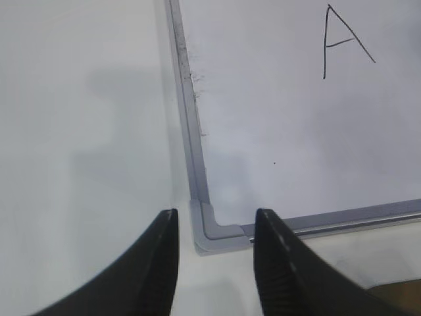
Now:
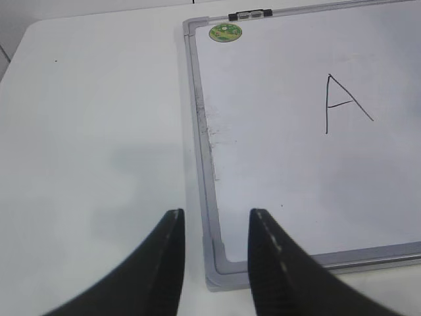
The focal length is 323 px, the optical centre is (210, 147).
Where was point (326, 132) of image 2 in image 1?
[324, 77]
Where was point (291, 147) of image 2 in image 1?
[284, 96]
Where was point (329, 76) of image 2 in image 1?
[329, 7]
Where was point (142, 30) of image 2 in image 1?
out of view
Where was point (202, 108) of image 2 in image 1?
[183, 49]
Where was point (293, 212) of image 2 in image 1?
[286, 170]
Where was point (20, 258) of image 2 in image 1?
out of view
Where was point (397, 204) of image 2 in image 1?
[396, 158]
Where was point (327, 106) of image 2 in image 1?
[326, 46]
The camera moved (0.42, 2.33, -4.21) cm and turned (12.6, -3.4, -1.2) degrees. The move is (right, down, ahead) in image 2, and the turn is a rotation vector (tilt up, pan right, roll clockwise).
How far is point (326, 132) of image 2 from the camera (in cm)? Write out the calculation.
Match in image 1: (324, 77)
Lens distortion: small
With the camera's turn undone = (324, 77) rotated by (-12.6, 3.4, 1.2) degrees = (344, 151)
Shift in y = 151 - 132 = 19 px
Pixels from centre = 151 - 147 = 4 px
Depth = (focal length × move down - pixels from centre × move ahead) / shift = (323 × 2.33 - 4 × (-4.21)) / 19 = (752.59 - (-16.84)) / 19 = 769.43 / 19 = 40.5 cm
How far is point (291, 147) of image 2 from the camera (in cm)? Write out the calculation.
Match in image 1: (284, 96)
Lens distortion: small
With the camera's turn undone = (284, 96) rotated by (-12.6, 3.4, 1.2) degrees = (304, 169)
Shift in y = 169 - 147 = 22 px
Pixels from centre = 169 - 147 = 22 px
Depth = (focal length × move down - pixels from centre × move ahead) / shift = (323 × 2.33 - 22 × (-4.21)) / 22 = (752.59 - (-92.62)) / 22 = 845.21 / 22 = 38.4 cm
